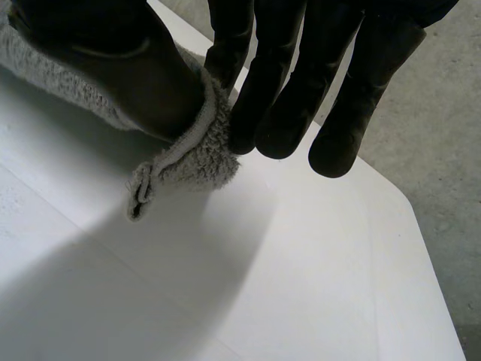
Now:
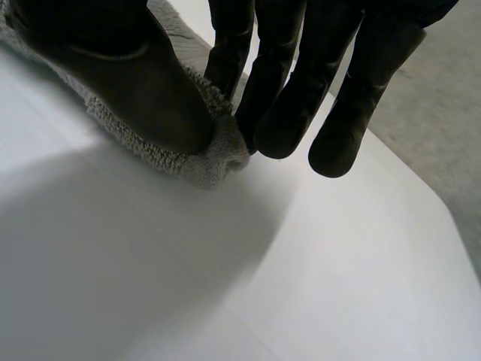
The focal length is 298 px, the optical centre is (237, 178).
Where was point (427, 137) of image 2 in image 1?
[386, 140]
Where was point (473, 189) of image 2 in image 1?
[429, 183]
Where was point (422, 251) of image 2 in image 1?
[381, 254]
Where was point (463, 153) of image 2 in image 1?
[417, 152]
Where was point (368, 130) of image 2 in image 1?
hidden
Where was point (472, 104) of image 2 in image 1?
[420, 109]
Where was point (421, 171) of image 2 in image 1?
[384, 170]
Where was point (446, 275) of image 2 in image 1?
[403, 270]
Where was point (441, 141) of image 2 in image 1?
[398, 143]
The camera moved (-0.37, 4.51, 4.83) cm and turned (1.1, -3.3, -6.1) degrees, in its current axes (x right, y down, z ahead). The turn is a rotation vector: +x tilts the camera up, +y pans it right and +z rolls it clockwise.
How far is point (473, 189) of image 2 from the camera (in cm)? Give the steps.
In image 1: (429, 183)
Lens distortion: small
Without the rotation = (429, 183) rotated by (-1.1, 3.3, 6.1) degrees = (452, 211)
Shift in y = 211 - 189 = 22 px
Pixels from centre = 211 - 178 = 33 px
Depth = (focal length · move down - pixels from centre · move ahead) / shift = (298 · 4.51 - 33 · 4.83) / 22 = (1343.98 - 159.39) / 22 = 1184.59 / 22 = 53.8 cm
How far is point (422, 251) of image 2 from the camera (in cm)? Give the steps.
In image 1: (381, 254)
Lens distortion: small
Without the rotation = (381, 254) rotated by (-1.1, 3.3, 6.1) degrees = (394, 279)
Shift in x = 394 - 422 = -28 px
Pixels from centre = 394 - 237 = 157 px
Depth = (focal length · move right - pixels from centre · move ahead) / shift = (298 · (-0.37) - 157 · 4.83) / (-28) = (-110.26 - 758.31) / (-28) = -868.57 / (-28) = 31.0 cm
